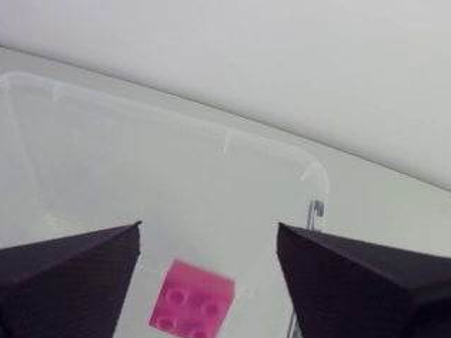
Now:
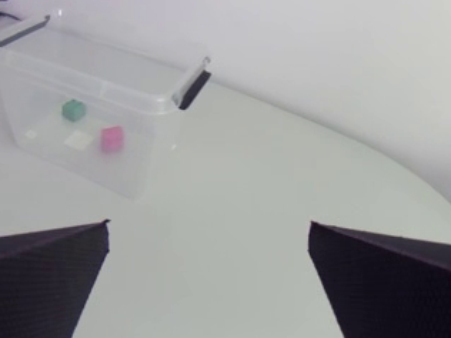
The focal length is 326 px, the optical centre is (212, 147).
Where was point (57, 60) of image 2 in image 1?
[22, 161]
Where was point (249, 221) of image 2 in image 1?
out of view
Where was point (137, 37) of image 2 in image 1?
[152, 133]
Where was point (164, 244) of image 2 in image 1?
out of view
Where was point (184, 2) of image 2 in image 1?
[222, 10]
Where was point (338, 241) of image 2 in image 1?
on the gripper
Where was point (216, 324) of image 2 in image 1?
out of view
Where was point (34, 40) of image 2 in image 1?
out of view
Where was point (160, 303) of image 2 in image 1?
out of view
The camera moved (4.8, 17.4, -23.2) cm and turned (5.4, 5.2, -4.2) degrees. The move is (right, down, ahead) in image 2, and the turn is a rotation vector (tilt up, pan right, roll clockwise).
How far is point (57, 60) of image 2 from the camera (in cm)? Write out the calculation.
In image 1: (22, 161)
Lens distortion: too large to triangulate
Depth by eye ≈ 49.6 cm
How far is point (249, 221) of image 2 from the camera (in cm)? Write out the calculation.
In image 1: out of view, so can't triangulate
Depth by eye ≈ 44.8 cm
